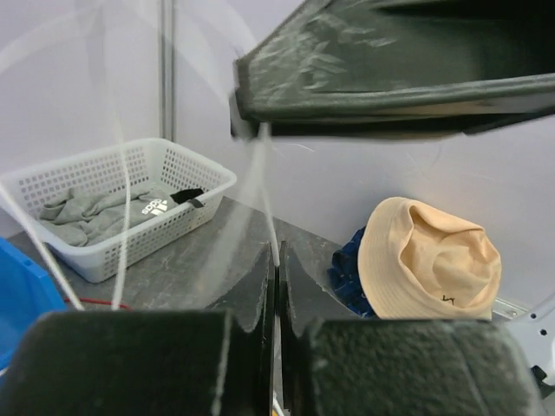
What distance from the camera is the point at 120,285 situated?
0.538m

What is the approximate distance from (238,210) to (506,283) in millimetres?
571

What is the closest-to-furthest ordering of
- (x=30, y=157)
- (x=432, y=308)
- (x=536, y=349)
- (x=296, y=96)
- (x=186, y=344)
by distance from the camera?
(x=186, y=344)
(x=296, y=96)
(x=536, y=349)
(x=432, y=308)
(x=30, y=157)

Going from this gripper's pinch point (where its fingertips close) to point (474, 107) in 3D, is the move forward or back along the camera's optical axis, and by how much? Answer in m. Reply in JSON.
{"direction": "back", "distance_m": 0.064}

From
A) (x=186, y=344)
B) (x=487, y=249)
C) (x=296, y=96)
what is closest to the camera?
(x=186, y=344)

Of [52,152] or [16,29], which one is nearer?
[16,29]

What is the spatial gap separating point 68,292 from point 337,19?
57.7 centimetres

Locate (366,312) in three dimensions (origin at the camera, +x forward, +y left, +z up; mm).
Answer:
(519, -129, -158)

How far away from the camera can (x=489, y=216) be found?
0.619 metres

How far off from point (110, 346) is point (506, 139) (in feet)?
2.187

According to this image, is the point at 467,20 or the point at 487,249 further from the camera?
the point at 487,249

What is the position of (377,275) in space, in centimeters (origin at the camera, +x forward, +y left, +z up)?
(54.1, -15.2, -10.5)

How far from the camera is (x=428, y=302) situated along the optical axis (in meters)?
0.484

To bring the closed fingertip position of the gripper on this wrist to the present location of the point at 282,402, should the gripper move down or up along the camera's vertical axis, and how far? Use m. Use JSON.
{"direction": "down", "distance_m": 0.023}

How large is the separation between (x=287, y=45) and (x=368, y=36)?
0.018 metres

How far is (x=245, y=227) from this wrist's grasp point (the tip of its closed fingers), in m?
0.584

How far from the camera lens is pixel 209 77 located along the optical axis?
0.752 meters

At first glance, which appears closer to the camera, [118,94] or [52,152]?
[52,152]

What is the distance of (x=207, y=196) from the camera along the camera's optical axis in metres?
0.605

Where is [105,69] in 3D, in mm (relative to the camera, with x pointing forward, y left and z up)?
(652, 344, 271)

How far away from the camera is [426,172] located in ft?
2.084

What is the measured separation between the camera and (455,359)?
0.031 metres

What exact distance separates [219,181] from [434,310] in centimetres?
45.9

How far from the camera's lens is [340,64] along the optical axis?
0.234ft

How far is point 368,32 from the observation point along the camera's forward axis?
73 mm

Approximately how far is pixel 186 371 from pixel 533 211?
714mm

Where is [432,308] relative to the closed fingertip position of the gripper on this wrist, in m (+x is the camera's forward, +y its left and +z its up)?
(0.334, -0.216, -0.123)
